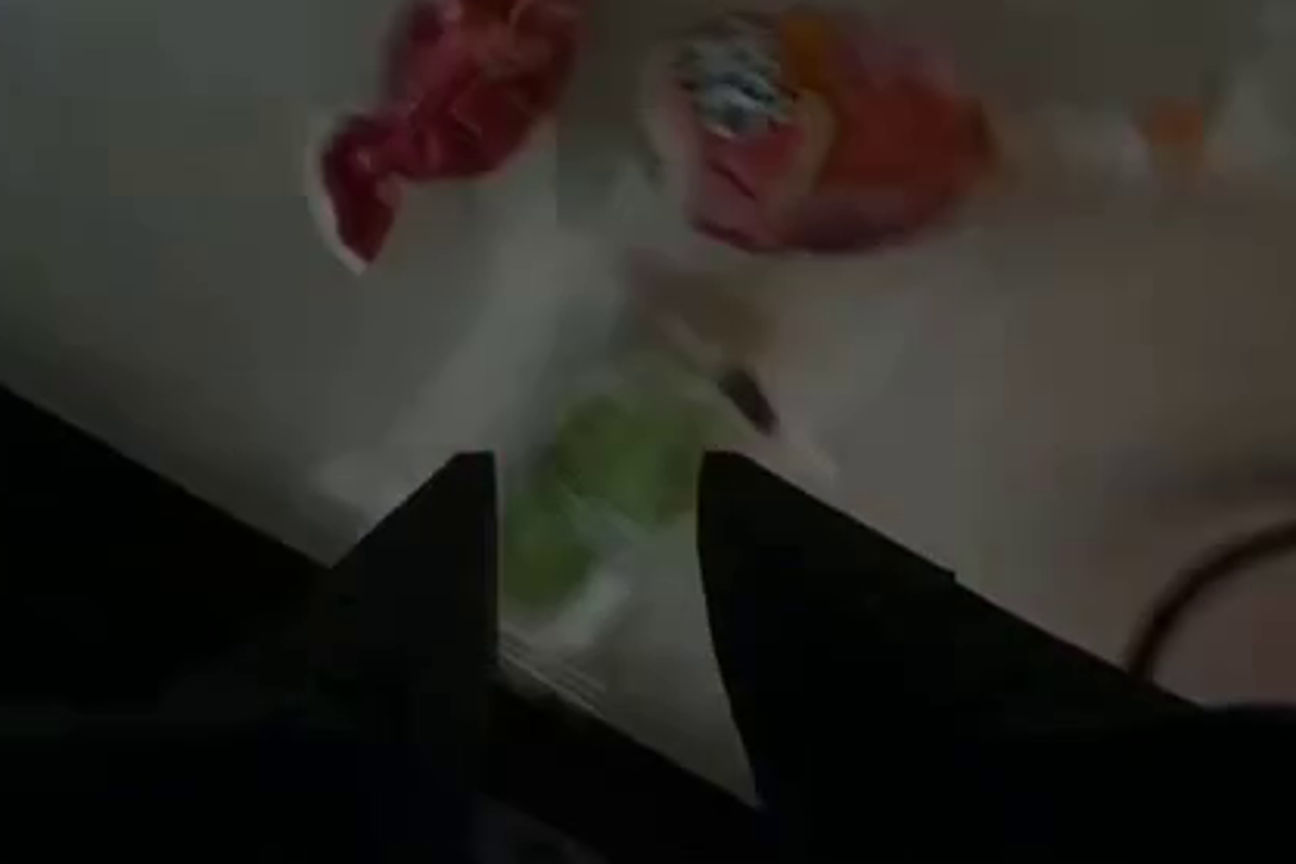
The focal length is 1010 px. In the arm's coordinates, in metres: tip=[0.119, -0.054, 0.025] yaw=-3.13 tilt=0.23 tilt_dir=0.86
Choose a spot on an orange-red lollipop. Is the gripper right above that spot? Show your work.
Orange-red lollipop: pixel (803, 141)
Spot straight below the gripper: (628, 311)
Offset right in the image ~ 0.020 m
Offset up in the image ~ 0.027 m
Image right, in the arm's axes = (cos(yaw), sin(yaw)) = (cos(-3.13), sin(-3.13)) = (-1.000, -0.012)
Image up, in the arm's axes = (-sin(yaw), cos(yaw)) = (0.012, -1.000)
Move = offset right * image right + offset up * image up = 0.020 * (-1.000, -0.012) + 0.027 * (0.012, -1.000) = (-0.020, -0.027) m
Target = tip + move = (0.119, -0.054) + (-0.020, -0.027) = (0.099, -0.081) m
Distance to move = sqrt((-0.020)**2 + (-0.027)**2) = 0.034 m
Lined up (within 0.02 m)? 0.034 >= 0.02, so no
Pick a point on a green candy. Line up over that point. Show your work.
Green candy: pixel (607, 449)
Spot straight below the gripper: (628, 311)
Offset right in the image ~ -0.002 m
Offset up in the image ~ -0.026 m
Image right, in the arm's axes = (cos(yaw), sin(yaw)) = (cos(-3.13), sin(-3.13)) = (-1.000, -0.012)
Image up, in the arm's axes = (-sin(yaw), cos(yaw)) = (0.012, -1.000)
Move = offset right * image right + offset up * image up = -0.002 * (-1.000, -0.012) + (-0.026) * (0.012, -1.000) = (0.002, 0.026) m
Target = tip + move = (0.119, -0.054) + (0.002, 0.026) = (0.121, -0.028) m
Distance to move = sqrt(0.002**2 + 0.026**2) = 0.026 m
Lined up before the move (within 0.02 m)? 0.026 >= 0.02, so no
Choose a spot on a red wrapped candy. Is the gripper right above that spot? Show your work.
Red wrapped candy: pixel (442, 76)
Spot straight below the gripper: (628, 311)
Offset right in the image ~ -0.025 m
Offset up in the image ~ 0.034 m
Image right, in the arm's axes = (cos(yaw), sin(yaw)) = (cos(-3.13), sin(-3.13)) = (-1.000, -0.012)
Image up, in the arm's axes = (-sin(yaw), cos(yaw)) = (0.012, -1.000)
Move = offset right * image right + offset up * image up = -0.025 * (-1.000, -0.012) + 0.034 * (0.012, -1.000) = (0.025, -0.034) m
Target = tip + move = (0.119, -0.054) + (0.025, -0.034) = (0.144, -0.088) m
Distance to move = sqrt(0.025**2 + (-0.034)**2) = 0.042 m
Lined up (within 0.02 m)? 0.042 >= 0.02, so no
